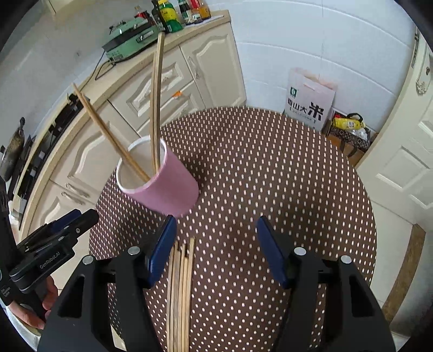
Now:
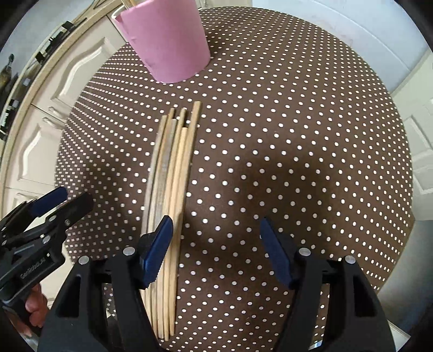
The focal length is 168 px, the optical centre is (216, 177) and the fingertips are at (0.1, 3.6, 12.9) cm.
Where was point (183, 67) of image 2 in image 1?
[179, 209]
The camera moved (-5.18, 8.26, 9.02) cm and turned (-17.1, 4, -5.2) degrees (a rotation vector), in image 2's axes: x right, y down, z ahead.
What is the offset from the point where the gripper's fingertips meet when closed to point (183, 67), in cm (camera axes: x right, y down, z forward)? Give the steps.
Same point in image 1: (179, 209)
Lens distortion: too large to triangulate
Depth: about 14.8 cm
Right of the camera: about -3.5 cm
Down from the camera: about -11.7 cm
Offset = (right, down, depth) - fingertips = (-3.5, -11.7, 14.8) - (0.1, 3.6, 12.9) = (-3.6, -15.3, 1.9) cm
Would closing now pinch that exact spot? no
